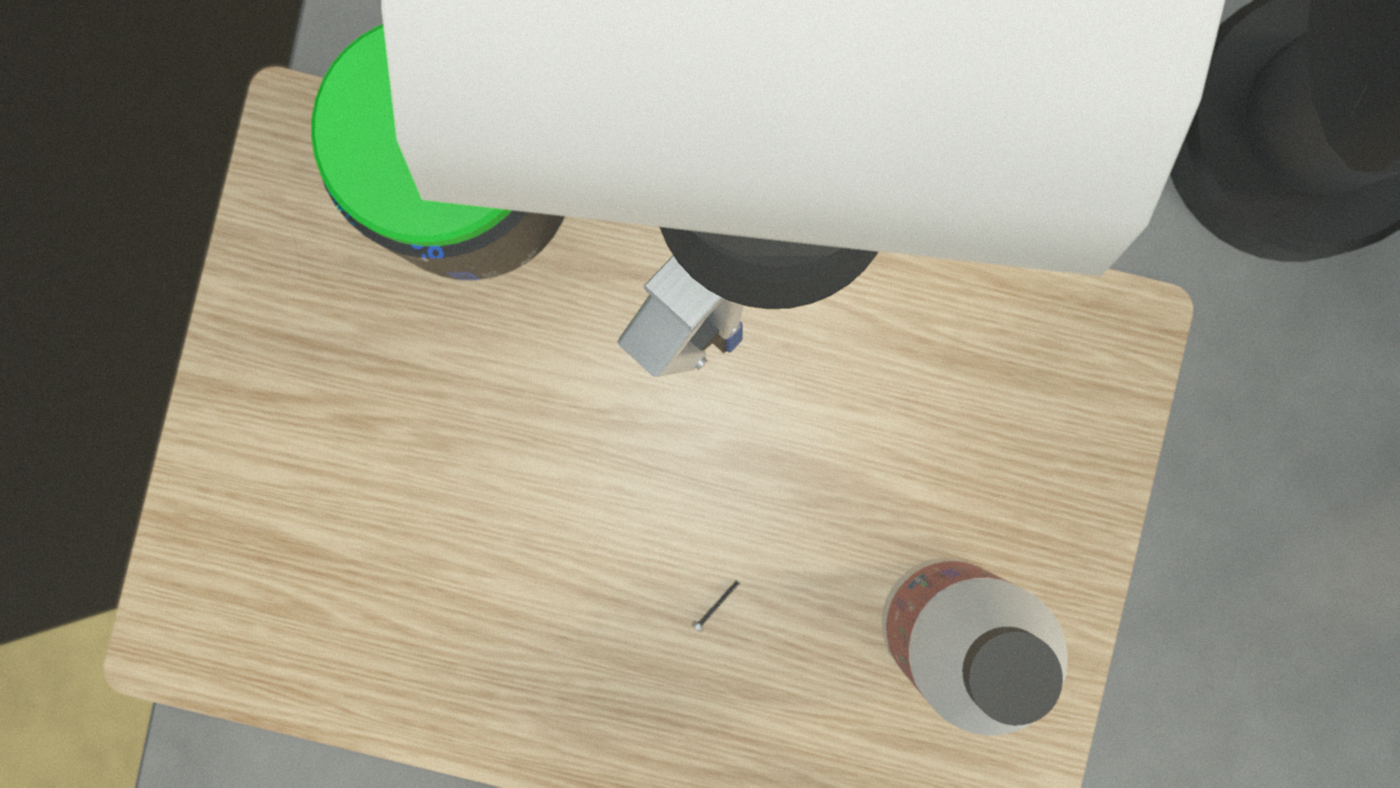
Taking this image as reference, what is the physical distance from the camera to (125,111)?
3.776ft

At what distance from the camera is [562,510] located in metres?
0.593

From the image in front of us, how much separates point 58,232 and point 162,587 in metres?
0.588

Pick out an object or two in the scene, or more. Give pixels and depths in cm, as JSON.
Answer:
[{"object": "bolt", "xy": [714, 607], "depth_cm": 58.8}]

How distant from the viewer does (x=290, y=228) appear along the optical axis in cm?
59.6

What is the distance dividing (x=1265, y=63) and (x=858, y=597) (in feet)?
0.873

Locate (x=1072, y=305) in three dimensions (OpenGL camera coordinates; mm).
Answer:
(154, 37, -595)

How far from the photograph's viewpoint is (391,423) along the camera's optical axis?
594 mm

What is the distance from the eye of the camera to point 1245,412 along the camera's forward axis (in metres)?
0.596

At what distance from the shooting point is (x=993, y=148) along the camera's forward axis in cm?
20.1

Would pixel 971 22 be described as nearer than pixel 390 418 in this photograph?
Yes

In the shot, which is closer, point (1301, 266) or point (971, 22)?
point (971, 22)

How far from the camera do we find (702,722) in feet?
1.941

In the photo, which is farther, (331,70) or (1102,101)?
(331,70)

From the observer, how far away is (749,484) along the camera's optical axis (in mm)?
594

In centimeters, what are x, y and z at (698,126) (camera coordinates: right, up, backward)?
(0.0, 3.8, -20.3)

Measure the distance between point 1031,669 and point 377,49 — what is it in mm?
300
